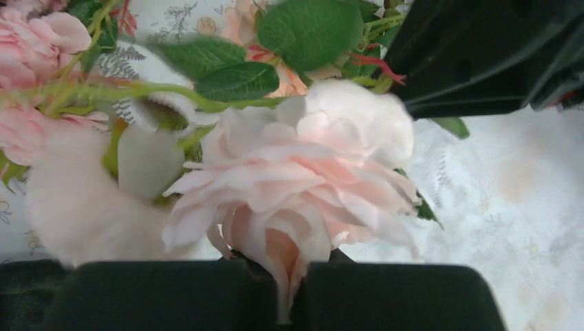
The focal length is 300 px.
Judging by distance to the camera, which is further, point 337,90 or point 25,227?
point 25,227

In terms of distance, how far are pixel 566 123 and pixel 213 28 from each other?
37.8 cm

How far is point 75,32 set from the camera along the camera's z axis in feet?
0.68

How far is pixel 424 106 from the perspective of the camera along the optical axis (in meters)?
0.14

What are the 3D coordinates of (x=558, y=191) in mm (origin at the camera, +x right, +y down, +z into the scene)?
(285, 24, 315)

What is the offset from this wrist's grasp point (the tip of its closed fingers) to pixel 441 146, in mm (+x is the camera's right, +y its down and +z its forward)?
(149, -41, 144)

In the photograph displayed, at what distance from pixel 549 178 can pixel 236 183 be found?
369 mm

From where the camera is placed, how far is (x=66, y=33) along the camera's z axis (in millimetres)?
205

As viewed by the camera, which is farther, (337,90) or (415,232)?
(415,232)

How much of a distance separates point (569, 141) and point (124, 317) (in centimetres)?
43.1

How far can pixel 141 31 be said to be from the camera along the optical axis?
0.25 meters

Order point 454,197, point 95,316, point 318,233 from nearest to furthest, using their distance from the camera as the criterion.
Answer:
point 95,316 → point 318,233 → point 454,197

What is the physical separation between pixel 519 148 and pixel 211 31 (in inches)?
12.95

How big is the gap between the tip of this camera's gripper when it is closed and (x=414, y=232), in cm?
18.8

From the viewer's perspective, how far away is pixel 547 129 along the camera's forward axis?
313 mm

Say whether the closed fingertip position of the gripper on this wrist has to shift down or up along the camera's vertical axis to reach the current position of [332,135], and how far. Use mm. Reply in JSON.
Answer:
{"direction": "up", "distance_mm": 28}

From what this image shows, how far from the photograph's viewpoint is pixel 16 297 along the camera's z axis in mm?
217

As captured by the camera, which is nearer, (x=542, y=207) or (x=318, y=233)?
(x=318, y=233)

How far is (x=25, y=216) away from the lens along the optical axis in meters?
0.23

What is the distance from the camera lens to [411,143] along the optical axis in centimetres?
8.5

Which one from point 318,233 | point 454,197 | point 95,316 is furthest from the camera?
point 454,197

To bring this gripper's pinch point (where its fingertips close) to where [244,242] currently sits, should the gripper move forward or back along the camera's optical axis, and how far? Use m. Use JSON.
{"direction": "back", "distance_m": 0.065}

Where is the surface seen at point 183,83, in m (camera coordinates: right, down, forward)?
(-0.093, -0.072, 0.250)

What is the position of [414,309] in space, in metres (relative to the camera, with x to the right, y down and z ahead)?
(0.013, 0.015, 0.030)

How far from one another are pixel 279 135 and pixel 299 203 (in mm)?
21

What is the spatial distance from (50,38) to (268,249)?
22.7cm

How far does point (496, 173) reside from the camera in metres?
0.30
